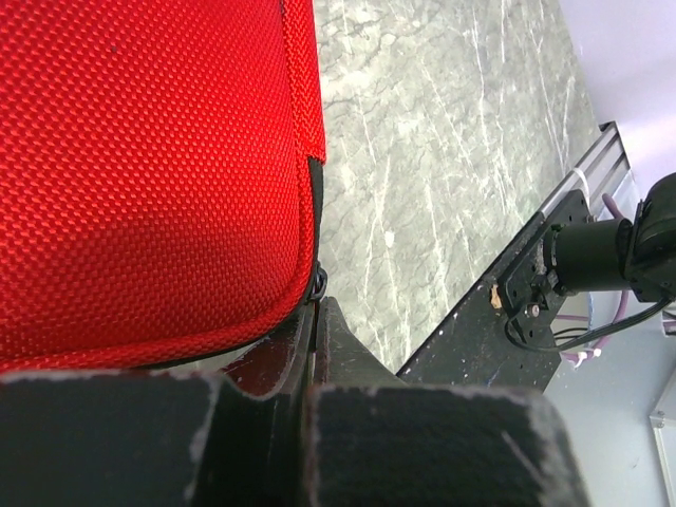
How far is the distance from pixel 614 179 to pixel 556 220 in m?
0.213

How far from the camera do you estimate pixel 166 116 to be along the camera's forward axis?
0.288 ft

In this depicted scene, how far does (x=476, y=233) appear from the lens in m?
0.328

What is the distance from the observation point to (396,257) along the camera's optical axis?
268 millimetres

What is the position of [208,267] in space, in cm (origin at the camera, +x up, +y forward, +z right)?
(-0.3, 9.2, -2.9)

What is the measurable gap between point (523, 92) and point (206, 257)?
41.1 centimetres

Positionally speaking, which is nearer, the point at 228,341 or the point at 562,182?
the point at 228,341

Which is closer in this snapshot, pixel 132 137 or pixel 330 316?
pixel 132 137

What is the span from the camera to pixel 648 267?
11.64 inches

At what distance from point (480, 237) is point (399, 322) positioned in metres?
0.115

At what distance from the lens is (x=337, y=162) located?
0.246m

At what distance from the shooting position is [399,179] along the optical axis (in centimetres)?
27.9

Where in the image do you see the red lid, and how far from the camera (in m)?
[147,169], 0.085 m

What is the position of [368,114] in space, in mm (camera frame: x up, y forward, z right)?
(91, 266, 20)

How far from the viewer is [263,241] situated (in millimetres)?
101

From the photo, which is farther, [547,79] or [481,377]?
[547,79]

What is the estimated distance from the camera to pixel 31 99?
75 millimetres

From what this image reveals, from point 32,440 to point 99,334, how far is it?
55 mm
